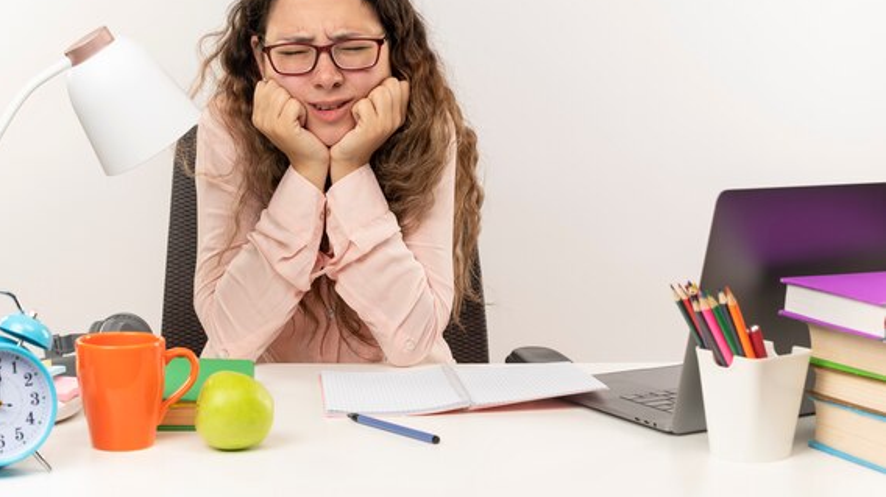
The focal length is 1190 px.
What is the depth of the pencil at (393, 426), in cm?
120.4
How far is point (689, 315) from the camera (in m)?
1.129
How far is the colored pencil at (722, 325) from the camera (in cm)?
110.5
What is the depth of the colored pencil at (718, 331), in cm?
110.7
